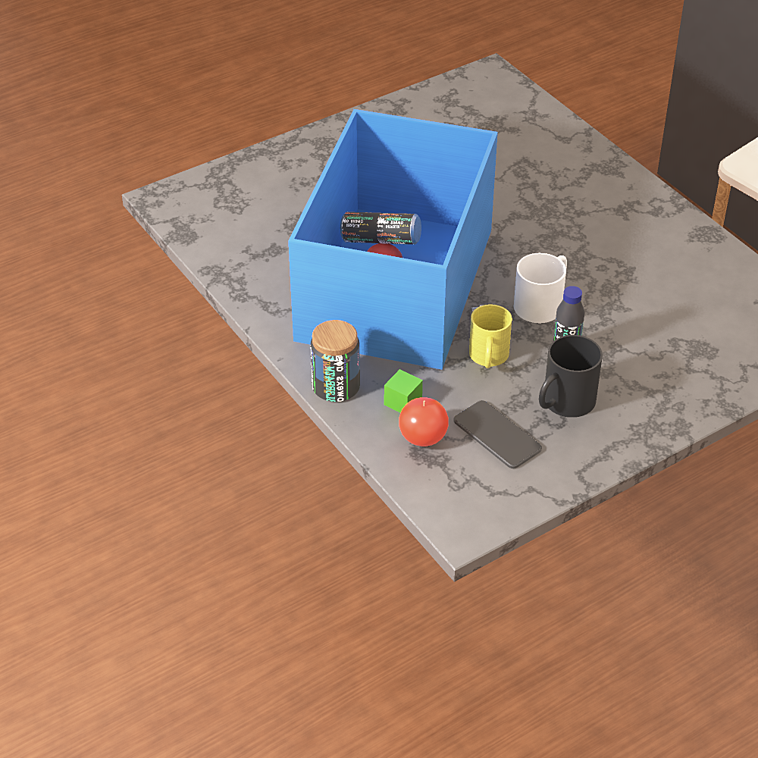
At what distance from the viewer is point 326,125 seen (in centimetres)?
311.1

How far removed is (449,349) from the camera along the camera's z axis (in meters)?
2.646

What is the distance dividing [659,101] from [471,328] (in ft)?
6.831

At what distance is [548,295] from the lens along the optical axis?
2652 millimetres

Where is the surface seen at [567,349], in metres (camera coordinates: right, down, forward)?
(0.306, -0.047, 2.541)

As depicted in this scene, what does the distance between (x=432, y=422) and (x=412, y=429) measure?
0.033m

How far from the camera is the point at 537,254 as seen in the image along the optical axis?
269.2 cm

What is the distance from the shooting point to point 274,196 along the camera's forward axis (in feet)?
9.667

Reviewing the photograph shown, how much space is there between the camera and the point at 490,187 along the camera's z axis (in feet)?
9.043

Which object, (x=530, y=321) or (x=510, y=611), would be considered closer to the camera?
(x=530, y=321)

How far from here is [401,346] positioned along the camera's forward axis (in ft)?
8.531

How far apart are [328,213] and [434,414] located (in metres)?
0.462

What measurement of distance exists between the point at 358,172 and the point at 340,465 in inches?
32.25

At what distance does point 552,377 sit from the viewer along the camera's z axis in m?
2.473

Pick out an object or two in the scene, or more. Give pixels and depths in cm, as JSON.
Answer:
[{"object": "can", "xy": [380, 227], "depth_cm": 269.7}, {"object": "block", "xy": [402, 390], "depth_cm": 251.3}]

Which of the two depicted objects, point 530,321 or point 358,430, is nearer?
point 358,430

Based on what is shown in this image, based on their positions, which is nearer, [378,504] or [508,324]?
[508,324]

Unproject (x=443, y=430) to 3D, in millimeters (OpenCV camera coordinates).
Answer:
(102, 80, 2455)
